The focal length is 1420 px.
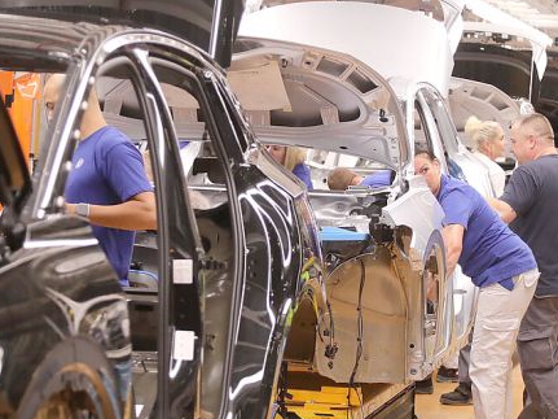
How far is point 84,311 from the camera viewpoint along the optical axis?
3.21 metres

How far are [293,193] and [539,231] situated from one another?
2.78m

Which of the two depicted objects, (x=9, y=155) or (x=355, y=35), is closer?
(x=9, y=155)

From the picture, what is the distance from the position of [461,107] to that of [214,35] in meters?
8.14

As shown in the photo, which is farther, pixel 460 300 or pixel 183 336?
pixel 460 300

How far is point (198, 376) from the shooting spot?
406 centimetres

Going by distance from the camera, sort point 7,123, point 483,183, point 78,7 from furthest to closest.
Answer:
point 483,183
point 78,7
point 7,123

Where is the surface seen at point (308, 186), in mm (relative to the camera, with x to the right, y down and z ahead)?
(170, -133, 8099)

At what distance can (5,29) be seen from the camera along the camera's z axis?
3.68 metres

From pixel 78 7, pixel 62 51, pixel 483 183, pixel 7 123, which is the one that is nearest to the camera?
pixel 7 123

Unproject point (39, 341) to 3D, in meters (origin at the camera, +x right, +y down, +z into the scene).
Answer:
(-0.49, 0.27, 2.94)

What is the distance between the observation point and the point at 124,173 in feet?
15.0

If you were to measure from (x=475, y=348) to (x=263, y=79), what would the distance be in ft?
5.68

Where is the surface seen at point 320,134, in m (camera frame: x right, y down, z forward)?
(0.23, -0.41, 7.79)

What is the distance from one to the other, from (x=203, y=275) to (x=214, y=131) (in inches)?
23.7

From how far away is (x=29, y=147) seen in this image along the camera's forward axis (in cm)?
987

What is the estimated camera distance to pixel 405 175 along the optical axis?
7428mm

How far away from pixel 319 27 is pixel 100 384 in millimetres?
5798

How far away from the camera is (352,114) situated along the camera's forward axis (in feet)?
25.1

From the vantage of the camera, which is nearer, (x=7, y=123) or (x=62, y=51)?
(x=7, y=123)

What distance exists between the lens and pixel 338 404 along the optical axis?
268 inches

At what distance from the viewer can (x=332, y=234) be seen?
658 cm

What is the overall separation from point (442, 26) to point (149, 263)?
3344mm
